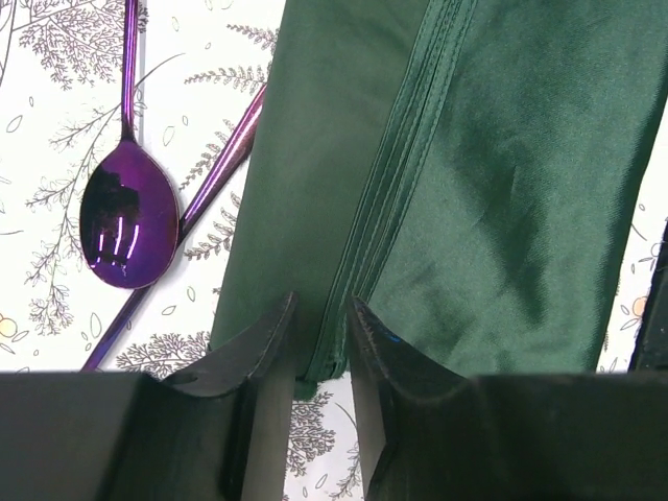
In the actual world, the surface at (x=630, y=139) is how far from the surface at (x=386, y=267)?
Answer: 0.13 metres
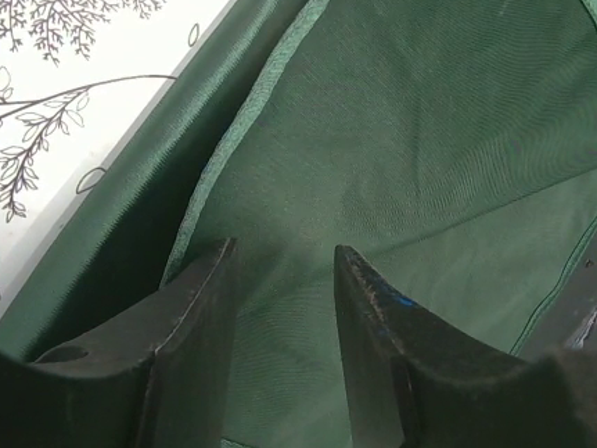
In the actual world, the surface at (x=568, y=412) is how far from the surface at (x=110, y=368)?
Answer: 0.05 metres
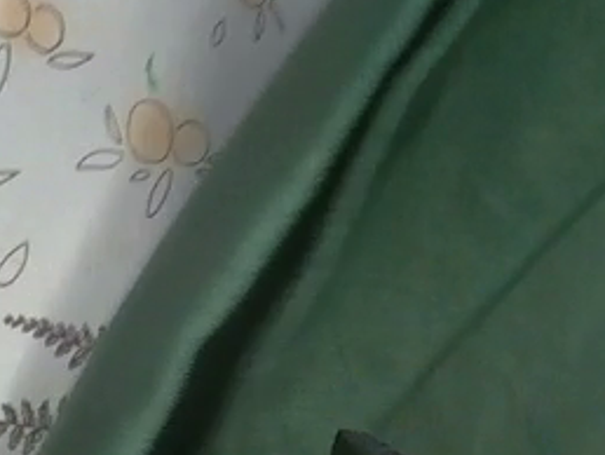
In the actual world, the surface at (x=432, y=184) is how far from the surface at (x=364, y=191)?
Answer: 0.03 metres
